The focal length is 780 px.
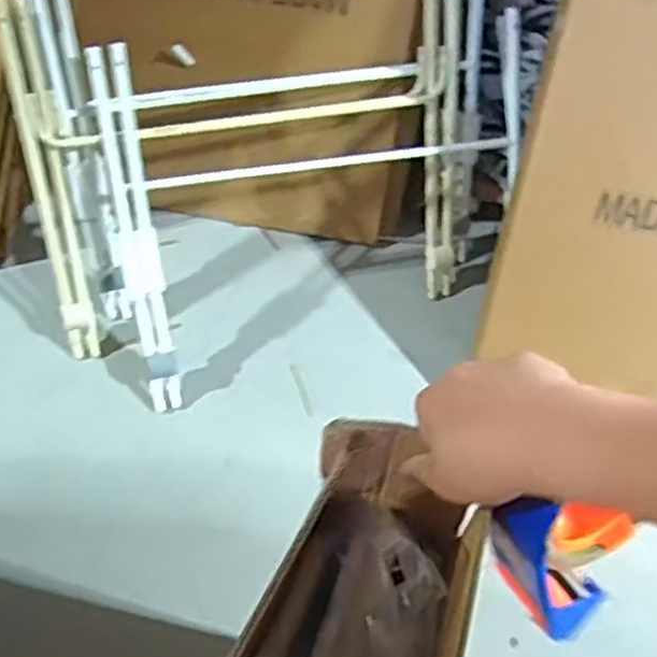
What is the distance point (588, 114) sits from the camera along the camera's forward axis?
1210mm

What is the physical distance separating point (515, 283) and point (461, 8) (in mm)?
480

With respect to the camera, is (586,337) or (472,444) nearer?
(472,444)

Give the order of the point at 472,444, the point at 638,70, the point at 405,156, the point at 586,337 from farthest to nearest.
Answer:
the point at 405,156 → the point at 586,337 → the point at 638,70 → the point at 472,444

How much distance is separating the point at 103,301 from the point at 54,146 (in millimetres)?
296

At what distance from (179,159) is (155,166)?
46mm

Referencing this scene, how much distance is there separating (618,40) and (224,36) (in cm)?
68.3

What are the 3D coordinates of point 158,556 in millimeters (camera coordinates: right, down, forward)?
(-277, 372, 1274)

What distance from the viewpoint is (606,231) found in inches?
49.60

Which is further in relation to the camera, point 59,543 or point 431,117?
point 431,117

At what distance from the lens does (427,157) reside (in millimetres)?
1445

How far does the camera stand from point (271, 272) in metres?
1.529

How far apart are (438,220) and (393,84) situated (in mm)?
270

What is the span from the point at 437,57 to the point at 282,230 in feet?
1.523

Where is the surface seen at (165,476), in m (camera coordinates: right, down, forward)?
(-0.278, 0.253, 1.329)

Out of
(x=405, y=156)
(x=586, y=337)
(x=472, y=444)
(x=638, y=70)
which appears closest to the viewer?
(x=472, y=444)

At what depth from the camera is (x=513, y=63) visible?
1.339 metres

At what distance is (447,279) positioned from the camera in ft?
5.104

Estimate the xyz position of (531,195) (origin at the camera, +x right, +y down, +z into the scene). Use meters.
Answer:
(0.331, -0.217, 1.275)

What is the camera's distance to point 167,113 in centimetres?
135.8

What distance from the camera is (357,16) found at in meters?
1.384

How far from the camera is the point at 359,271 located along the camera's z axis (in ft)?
5.219

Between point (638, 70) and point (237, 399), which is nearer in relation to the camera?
point (638, 70)
